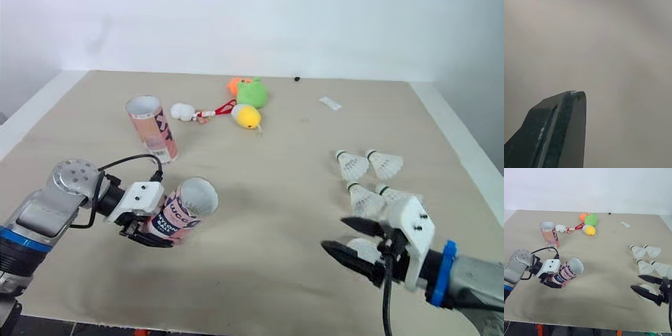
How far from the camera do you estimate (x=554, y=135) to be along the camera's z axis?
0.07 m

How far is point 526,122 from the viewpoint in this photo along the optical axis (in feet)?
0.24

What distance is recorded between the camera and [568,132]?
0.238ft

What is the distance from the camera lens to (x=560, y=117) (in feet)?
0.25

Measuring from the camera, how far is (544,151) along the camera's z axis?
65 millimetres

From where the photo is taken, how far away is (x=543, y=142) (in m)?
0.07

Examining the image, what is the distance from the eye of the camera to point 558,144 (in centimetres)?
6.7
